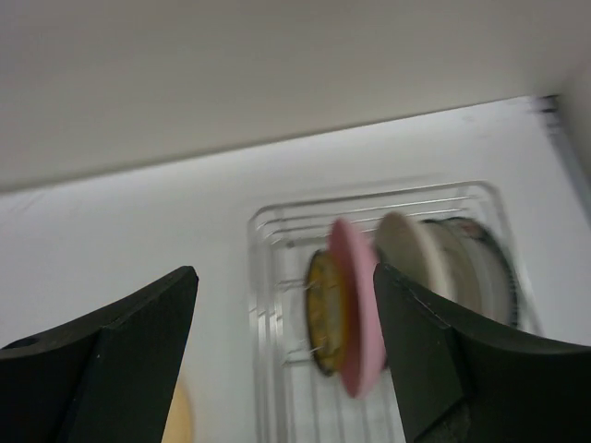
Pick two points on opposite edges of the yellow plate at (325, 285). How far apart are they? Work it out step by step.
Actual size ≈ 15.1 cm
Edges: (325, 251), (325, 375)
Size in pixels = 375 - 251 = 124 px
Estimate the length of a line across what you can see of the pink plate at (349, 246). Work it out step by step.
Actual size ≈ 16.8 cm
Edges: (350, 222), (365, 393)
Size in pixels = √((365 - 350)² + (393 - 222)²) = 172 px
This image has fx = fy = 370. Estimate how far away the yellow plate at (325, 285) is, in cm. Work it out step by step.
Distance from the camera = focal length × actual size / size in pixels = 370 × 15.1 / 124 = 45.1 cm
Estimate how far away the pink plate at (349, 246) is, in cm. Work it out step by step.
Distance from the camera = focal length × actual size / size in pixels = 370 × 16.8 / 172 = 36.1 cm
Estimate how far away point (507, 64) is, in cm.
53.5
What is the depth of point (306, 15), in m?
0.422
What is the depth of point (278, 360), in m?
0.501
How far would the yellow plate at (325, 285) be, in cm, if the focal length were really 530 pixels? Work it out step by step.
Distance from the camera = focal length × actual size / size in pixels = 530 × 15.1 / 124 = 64.5 cm
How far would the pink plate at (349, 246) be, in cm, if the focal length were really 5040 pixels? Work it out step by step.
Distance from the camera = focal length × actual size / size in pixels = 5040 × 16.8 / 172 = 492.3 cm
